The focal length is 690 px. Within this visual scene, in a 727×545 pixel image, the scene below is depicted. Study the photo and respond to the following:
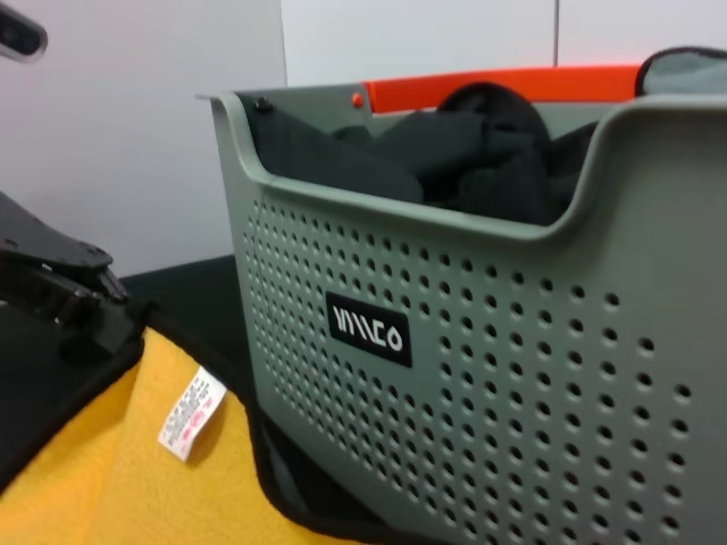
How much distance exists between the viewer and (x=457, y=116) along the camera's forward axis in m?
0.359

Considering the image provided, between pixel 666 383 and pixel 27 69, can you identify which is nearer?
pixel 666 383

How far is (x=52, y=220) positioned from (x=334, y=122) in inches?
14.50

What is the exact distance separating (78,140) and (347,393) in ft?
1.622

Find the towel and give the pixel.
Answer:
(125, 464)

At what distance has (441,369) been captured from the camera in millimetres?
247

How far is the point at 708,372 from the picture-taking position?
0.172m

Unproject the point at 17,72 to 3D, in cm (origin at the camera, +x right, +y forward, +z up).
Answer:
(-32.2, 63.2, 18.4)

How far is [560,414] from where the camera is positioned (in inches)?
8.27

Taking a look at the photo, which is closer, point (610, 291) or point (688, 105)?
point (688, 105)

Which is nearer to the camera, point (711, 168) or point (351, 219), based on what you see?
point (711, 168)

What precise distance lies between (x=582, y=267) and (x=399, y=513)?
153 mm

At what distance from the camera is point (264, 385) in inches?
15.58

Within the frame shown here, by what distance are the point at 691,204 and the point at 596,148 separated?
1.02 inches

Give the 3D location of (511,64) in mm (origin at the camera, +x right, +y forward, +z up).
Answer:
(112, 555, 169)

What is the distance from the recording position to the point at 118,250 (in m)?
0.715

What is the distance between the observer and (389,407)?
280mm

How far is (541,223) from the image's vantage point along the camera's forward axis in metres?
0.206

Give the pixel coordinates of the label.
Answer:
[192, 412]
